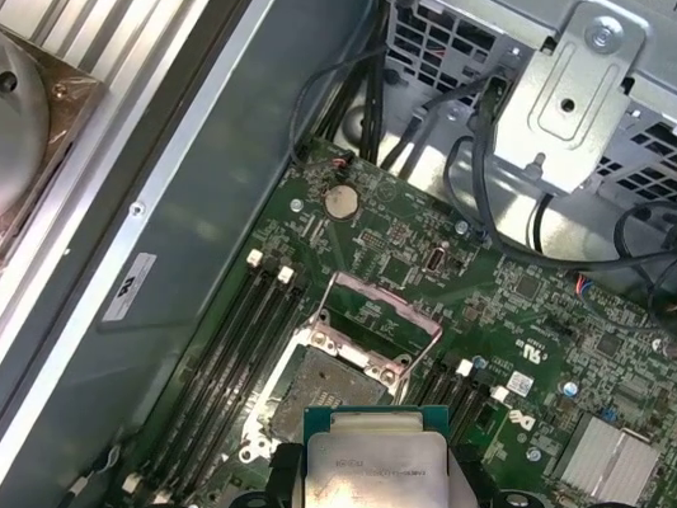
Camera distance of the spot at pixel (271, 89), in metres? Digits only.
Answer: 0.218
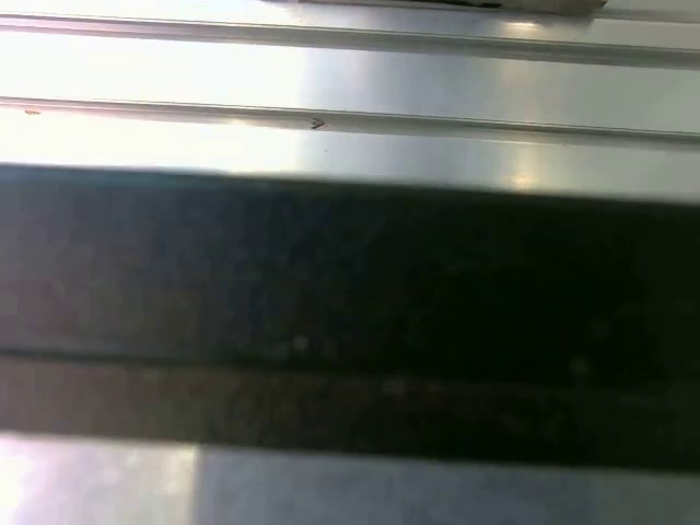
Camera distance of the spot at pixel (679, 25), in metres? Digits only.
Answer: 0.203
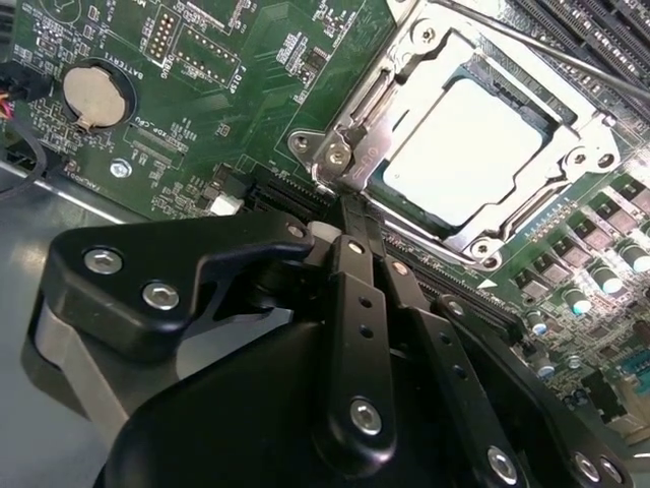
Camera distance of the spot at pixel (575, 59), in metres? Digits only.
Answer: 0.124
